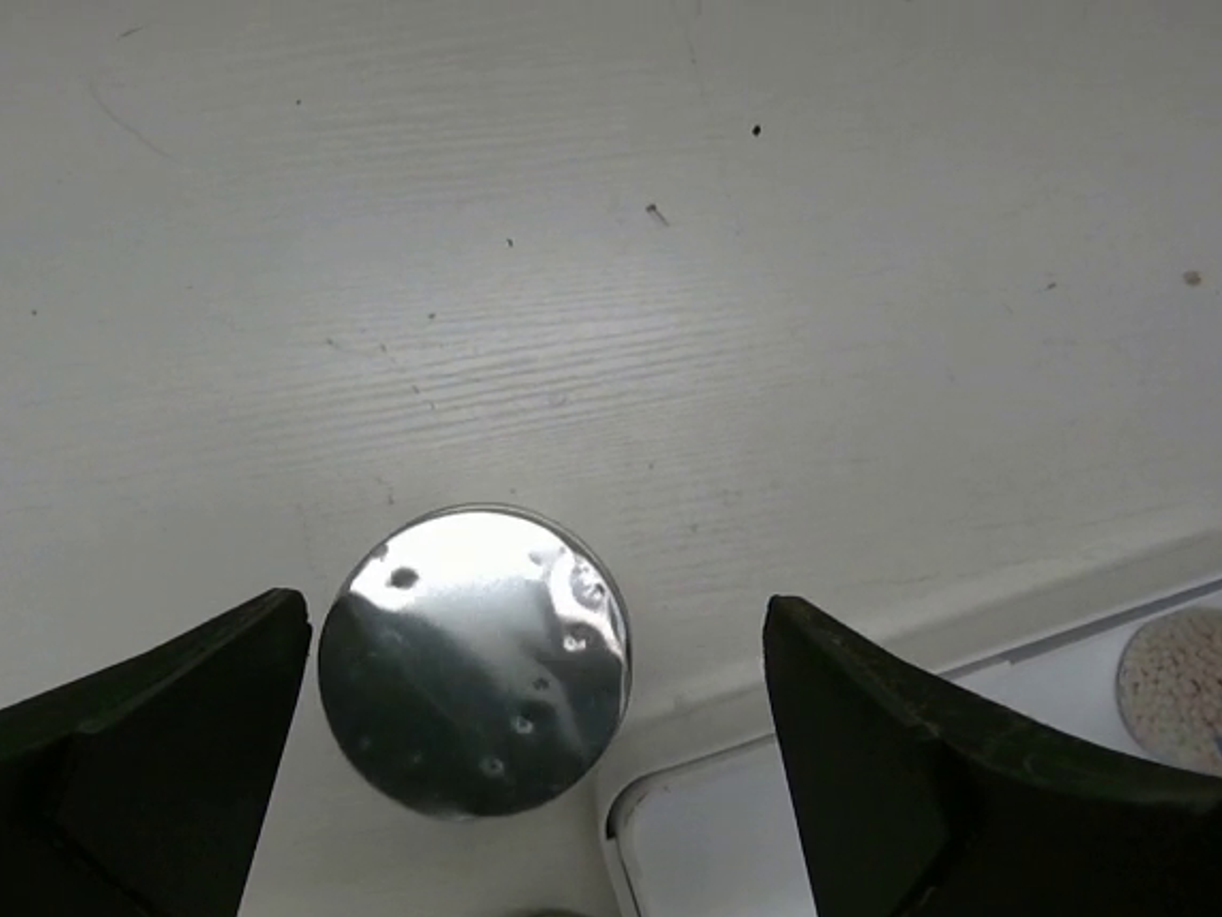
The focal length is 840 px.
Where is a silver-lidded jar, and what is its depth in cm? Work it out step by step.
Position in the image: (475, 640)
Opposite edges: (319, 661), (629, 661)
Size in pixels = 629 - 319 = 310 px
Actual size ~ 5.6 cm
Distance = focal length * actual size / size in pixels = 840 * 5.6 / 310 = 15.2 cm
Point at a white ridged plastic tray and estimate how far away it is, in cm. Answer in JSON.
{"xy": [697, 819], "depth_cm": 29.5}
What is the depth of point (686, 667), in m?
0.30
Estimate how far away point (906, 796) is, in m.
0.09
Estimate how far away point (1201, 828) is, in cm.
4.7
